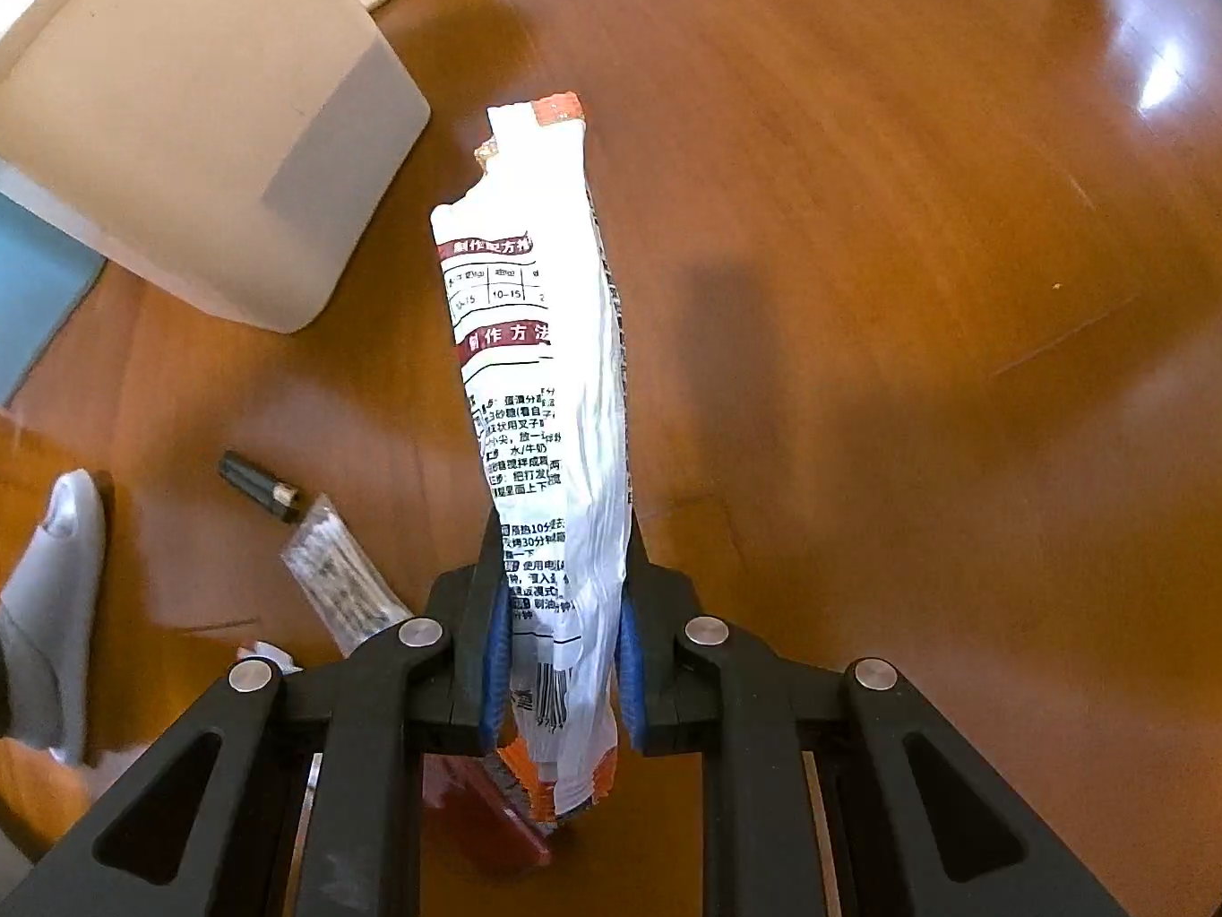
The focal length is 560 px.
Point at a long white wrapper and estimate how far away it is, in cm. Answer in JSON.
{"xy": [543, 402], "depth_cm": 8.5}
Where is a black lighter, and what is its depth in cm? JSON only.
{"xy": [258, 487], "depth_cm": 29.4}
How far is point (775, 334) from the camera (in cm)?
22.8
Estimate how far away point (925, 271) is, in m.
0.212
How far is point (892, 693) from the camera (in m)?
0.056
